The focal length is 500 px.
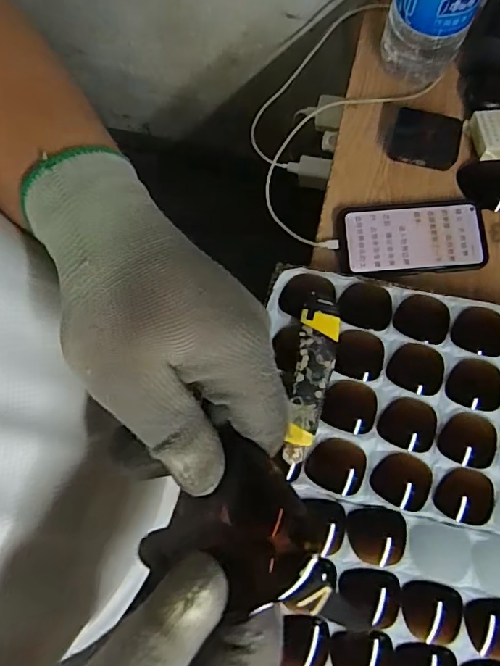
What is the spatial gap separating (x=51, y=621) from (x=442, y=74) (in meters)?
0.636

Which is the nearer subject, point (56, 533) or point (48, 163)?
point (48, 163)

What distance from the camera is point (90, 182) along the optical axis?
0.687ft

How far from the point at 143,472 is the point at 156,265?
9.1 centimetres

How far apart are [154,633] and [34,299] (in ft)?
0.478

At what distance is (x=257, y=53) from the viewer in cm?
80.9

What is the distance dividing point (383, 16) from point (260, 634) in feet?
2.123

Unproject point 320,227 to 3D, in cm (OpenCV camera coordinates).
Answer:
(8.2, -12.4, 55.9)

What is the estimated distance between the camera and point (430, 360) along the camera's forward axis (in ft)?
1.620

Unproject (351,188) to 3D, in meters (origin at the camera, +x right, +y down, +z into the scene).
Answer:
(0.121, -0.173, 0.564)

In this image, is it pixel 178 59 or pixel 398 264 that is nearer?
pixel 398 264

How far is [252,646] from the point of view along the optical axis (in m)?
0.194

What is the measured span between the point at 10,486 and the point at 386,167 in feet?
1.629

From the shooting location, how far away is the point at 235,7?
709 mm

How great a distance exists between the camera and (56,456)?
252 millimetres

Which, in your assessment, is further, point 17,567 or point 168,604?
point 17,567

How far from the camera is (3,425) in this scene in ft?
0.744

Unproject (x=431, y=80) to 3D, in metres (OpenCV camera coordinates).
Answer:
(0.224, -0.312, 0.564)

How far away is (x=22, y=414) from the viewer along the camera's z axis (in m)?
0.235

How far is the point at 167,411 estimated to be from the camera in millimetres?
202

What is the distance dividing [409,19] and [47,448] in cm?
50.7

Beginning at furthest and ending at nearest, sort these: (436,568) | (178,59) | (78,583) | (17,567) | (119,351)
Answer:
(178,59) → (436,568) → (78,583) → (17,567) → (119,351)

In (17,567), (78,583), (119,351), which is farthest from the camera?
(78,583)
